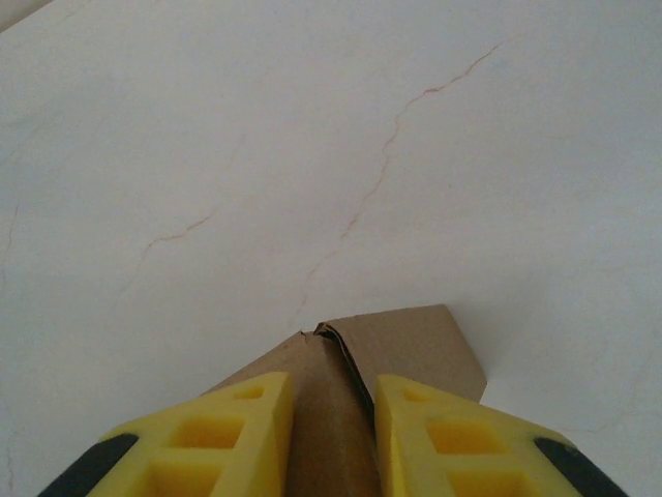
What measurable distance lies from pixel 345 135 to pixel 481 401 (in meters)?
0.188

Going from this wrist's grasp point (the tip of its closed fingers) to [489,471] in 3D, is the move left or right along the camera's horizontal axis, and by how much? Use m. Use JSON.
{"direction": "right", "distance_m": 0.022}

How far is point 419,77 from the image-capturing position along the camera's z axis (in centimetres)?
26.2

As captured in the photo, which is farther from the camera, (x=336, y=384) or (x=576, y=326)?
(x=576, y=326)

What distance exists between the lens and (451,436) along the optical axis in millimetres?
72

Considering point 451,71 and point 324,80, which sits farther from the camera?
point 324,80

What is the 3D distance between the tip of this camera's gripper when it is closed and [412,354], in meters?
0.061

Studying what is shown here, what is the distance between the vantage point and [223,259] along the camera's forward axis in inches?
12.41

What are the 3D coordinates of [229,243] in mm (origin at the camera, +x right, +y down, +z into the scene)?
(-77, -4, 315)

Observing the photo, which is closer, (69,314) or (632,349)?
(632,349)

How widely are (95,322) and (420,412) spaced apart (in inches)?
15.01

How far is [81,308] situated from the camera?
38.2 cm

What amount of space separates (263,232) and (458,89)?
0.537 ft

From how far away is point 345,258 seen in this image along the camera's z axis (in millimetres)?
272

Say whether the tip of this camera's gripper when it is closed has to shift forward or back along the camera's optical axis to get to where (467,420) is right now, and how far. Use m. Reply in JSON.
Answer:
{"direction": "back", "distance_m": 0.024}

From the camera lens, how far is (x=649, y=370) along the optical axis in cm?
19.9

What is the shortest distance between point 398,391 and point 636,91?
22.6 centimetres

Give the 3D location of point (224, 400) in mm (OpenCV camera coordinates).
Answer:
(-20, 29, 76)

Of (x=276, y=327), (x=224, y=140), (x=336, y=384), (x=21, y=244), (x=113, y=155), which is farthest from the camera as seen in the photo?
(x=21, y=244)

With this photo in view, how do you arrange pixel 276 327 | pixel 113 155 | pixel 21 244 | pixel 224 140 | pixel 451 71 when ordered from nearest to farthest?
pixel 451 71
pixel 276 327
pixel 224 140
pixel 113 155
pixel 21 244

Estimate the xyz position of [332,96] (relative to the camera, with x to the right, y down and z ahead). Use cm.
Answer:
(0.3, -10.7, 28.7)

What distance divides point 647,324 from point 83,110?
48.8 cm

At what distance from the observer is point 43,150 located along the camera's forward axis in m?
0.429

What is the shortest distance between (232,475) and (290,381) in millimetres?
36

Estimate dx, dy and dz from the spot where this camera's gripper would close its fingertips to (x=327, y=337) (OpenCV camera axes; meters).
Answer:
(-0.002, -0.011, 0.009)

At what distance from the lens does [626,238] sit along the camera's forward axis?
20.7 centimetres

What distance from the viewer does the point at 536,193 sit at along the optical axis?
22.7 centimetres
